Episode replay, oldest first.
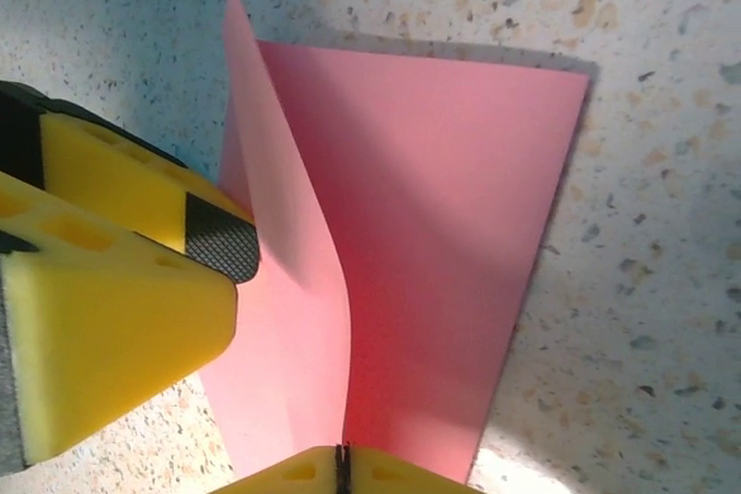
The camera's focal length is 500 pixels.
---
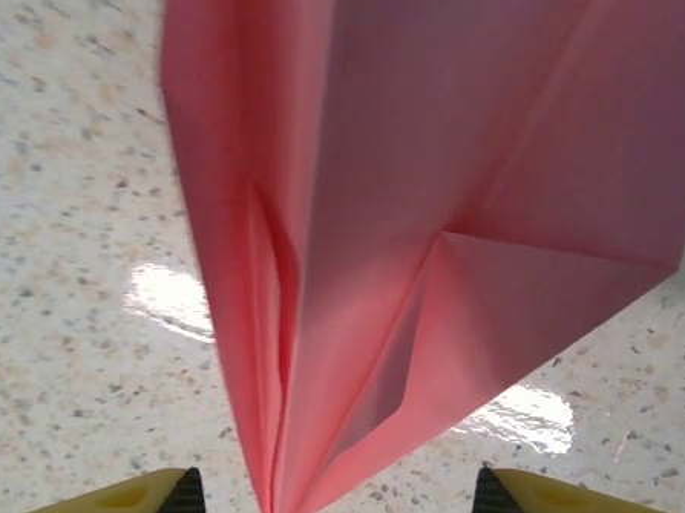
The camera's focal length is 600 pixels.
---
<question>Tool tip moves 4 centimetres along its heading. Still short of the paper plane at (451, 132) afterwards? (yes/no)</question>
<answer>yes</answer>
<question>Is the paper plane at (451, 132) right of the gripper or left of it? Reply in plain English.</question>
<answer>For alignment with the paper plane at (451, 132), the direction of travel is right.</answer>
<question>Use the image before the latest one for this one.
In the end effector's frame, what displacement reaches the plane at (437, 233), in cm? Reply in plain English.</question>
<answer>To land the fingertips on the plane at (437, 233), translate the gripper 2.0 centimetres to the right, 3.6 centimetres up and 3.3 centimetres forward.</answer>
